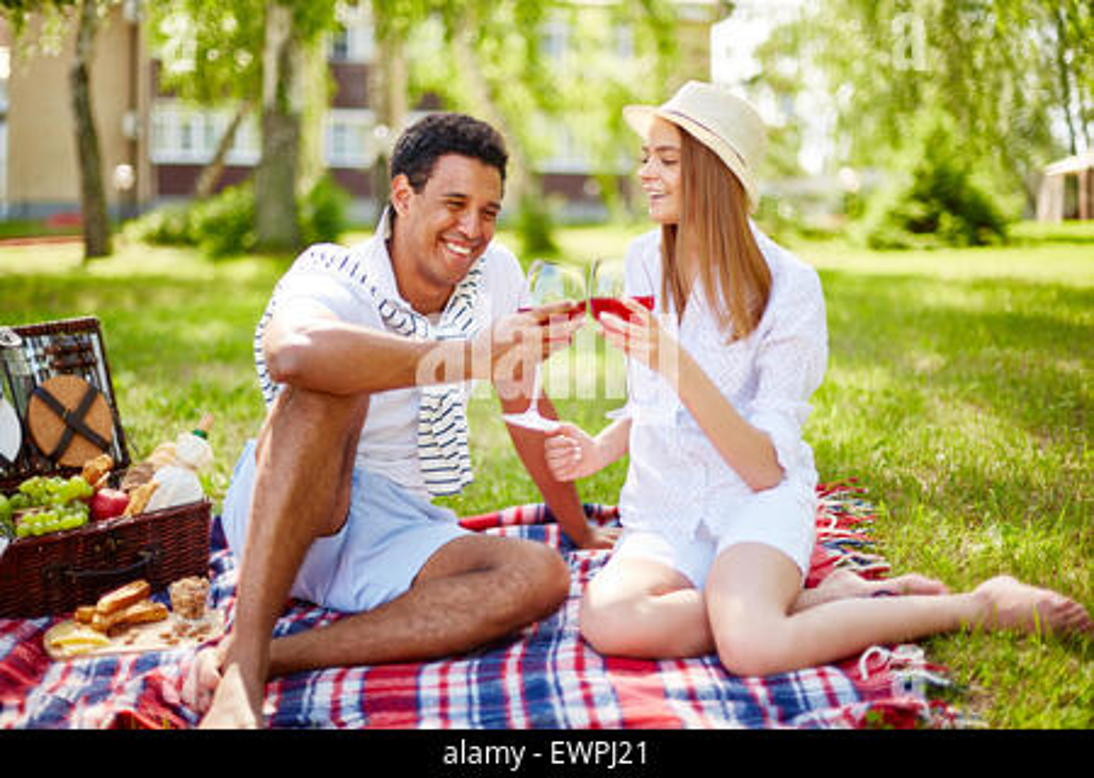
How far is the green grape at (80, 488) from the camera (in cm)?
344.1
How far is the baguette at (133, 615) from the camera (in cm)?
314.8
